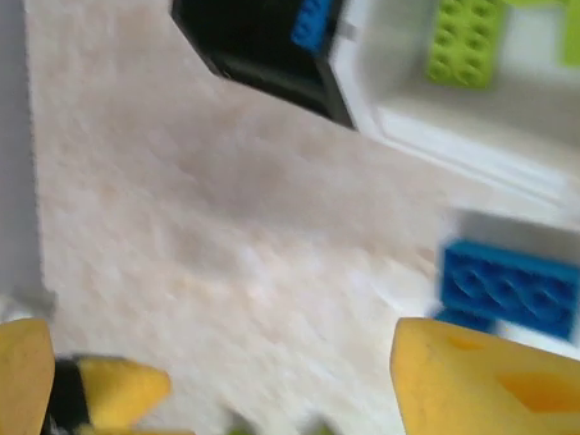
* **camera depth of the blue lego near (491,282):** 10 in
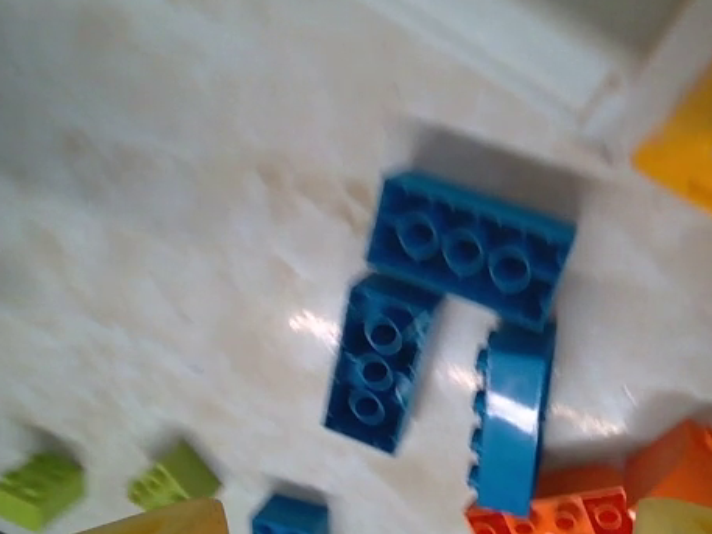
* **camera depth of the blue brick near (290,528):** 11 in
